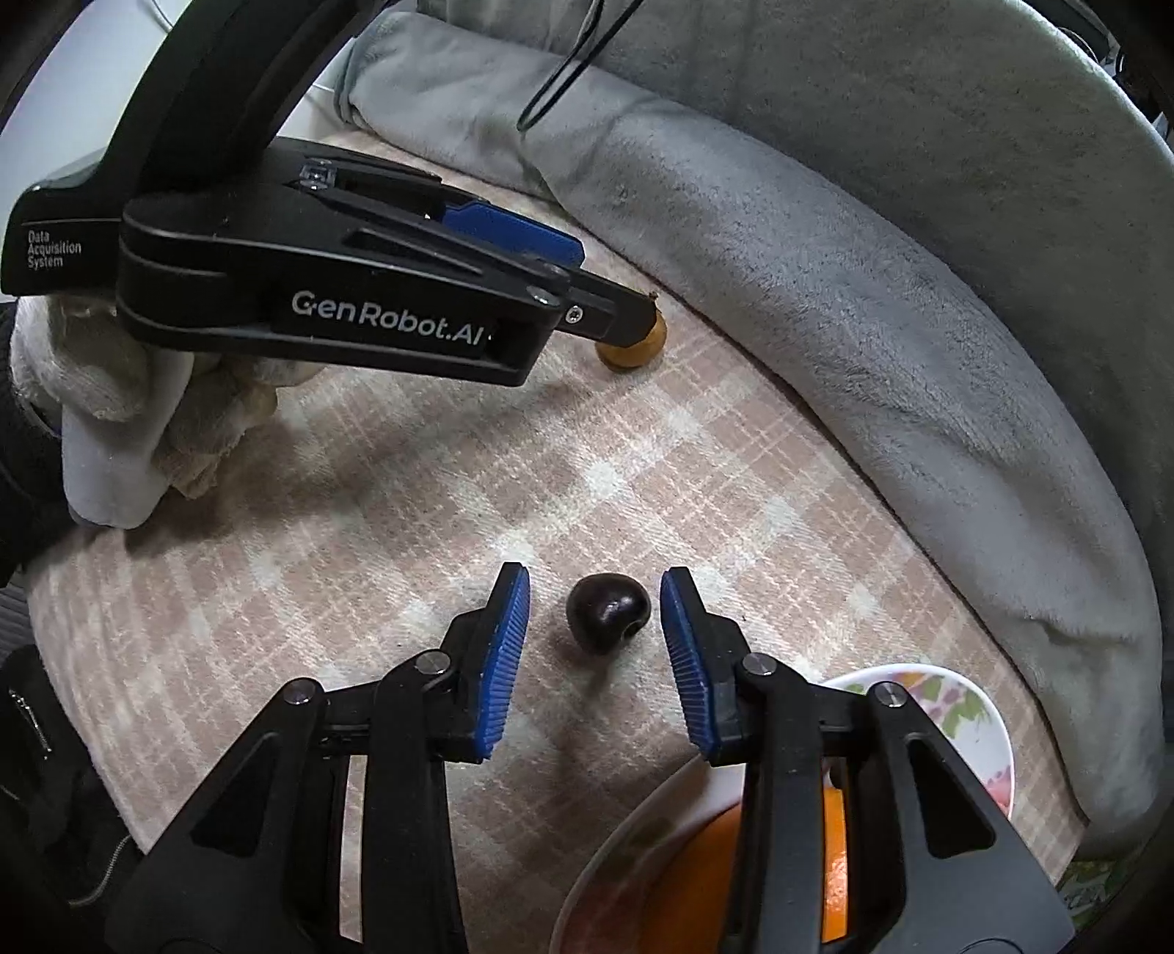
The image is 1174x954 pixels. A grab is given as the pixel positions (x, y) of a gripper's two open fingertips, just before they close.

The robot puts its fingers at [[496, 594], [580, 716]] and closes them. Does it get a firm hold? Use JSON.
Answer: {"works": false, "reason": "misses"}

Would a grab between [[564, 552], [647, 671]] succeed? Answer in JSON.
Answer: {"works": true}

